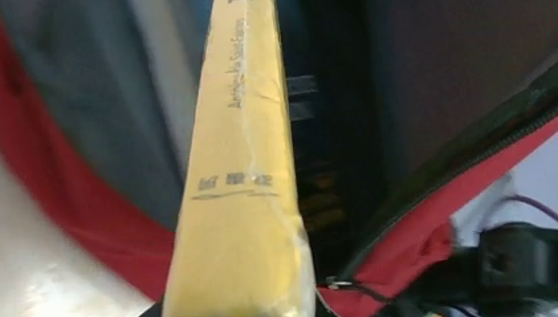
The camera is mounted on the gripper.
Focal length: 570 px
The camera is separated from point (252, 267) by 70 millimeters.
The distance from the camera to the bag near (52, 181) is 304 millimeters.
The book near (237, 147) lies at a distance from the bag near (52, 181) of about 246 millimeters.
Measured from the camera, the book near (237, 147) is 88 millimeters away.
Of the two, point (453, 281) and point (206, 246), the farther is point (453, 281).
